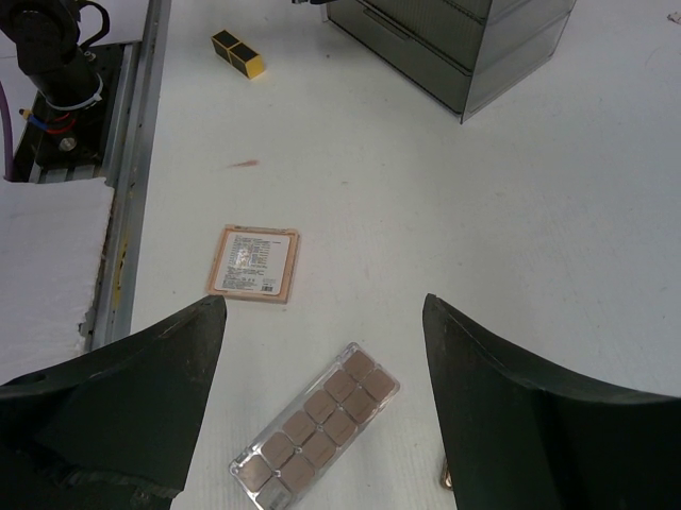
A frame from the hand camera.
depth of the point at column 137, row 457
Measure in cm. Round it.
9 cm
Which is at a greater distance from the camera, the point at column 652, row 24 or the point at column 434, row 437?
The point at column 652, row 24
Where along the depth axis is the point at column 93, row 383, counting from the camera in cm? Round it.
7 cm
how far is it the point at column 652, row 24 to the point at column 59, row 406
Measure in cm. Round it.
69 cm
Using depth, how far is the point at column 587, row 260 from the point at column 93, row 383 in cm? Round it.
39 cm
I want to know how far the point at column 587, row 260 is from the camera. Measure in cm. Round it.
36 cm
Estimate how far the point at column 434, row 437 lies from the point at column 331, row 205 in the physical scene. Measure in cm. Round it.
22 cm
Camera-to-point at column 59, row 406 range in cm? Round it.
6 cm
